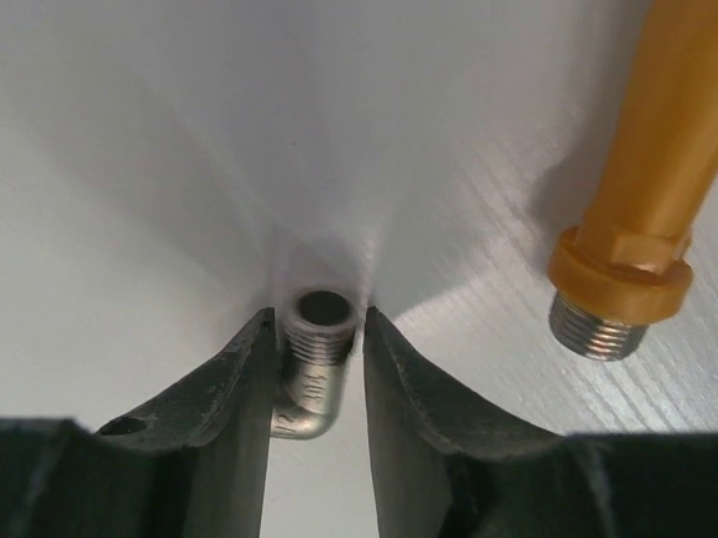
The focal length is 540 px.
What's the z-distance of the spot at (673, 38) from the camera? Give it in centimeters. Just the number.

9.2

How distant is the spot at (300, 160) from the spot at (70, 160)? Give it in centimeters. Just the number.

6.1

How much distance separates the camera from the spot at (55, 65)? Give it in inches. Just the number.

4.7

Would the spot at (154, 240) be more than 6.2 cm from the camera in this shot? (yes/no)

Yes.

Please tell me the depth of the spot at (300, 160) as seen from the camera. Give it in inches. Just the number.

5.0

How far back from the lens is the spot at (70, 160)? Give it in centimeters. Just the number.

13.3

